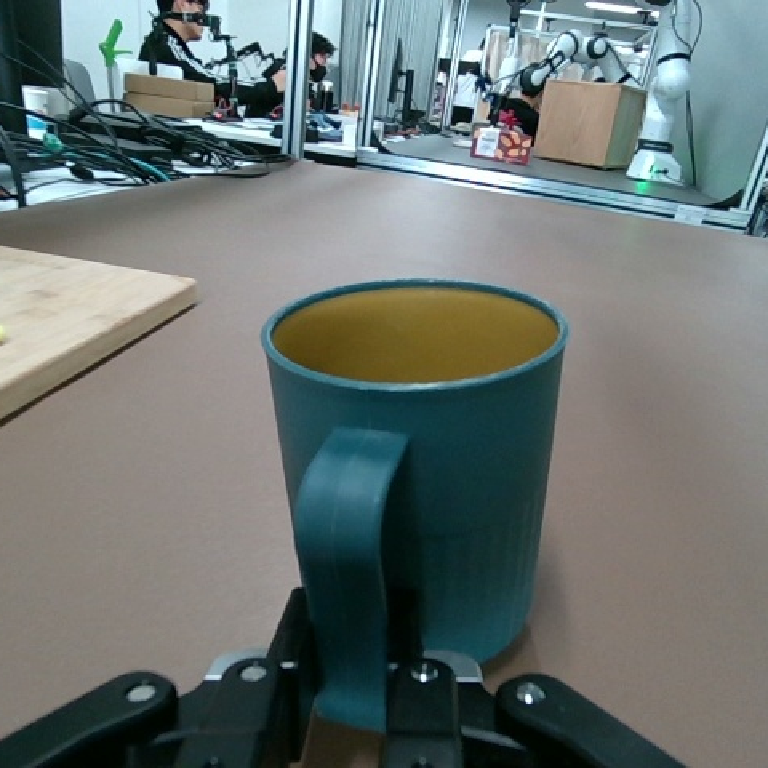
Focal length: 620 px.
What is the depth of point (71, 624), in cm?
18.1
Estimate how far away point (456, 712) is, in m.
0.103
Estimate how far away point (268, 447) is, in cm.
28.4
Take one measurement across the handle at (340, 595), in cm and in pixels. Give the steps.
Actual size ≈ 6.8 cm
Edge pixels: (331, 720), (353, 430)
Apparent size = √((353 − 331)² + (720 − 430)²) = 291 px
